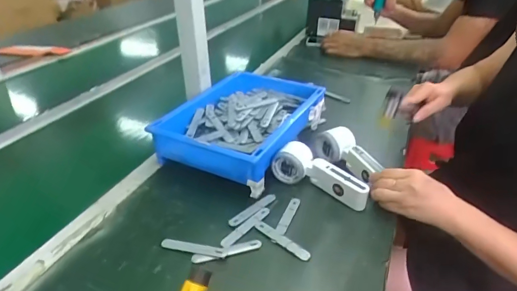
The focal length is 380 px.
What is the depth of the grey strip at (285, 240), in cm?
52.7
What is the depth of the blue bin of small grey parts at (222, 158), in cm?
73.9
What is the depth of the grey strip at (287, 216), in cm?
56.7
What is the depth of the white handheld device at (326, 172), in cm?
62.3
